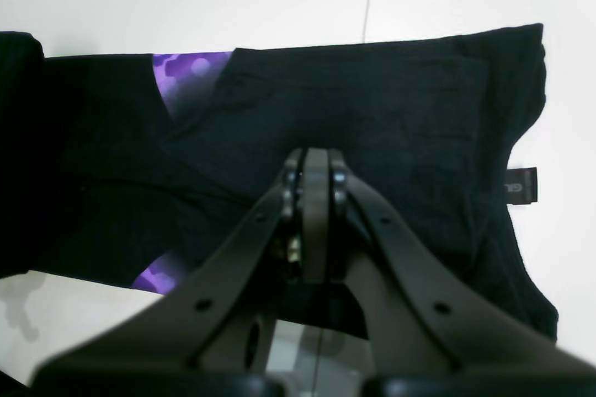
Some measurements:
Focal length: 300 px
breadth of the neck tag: 1.9 centimeters
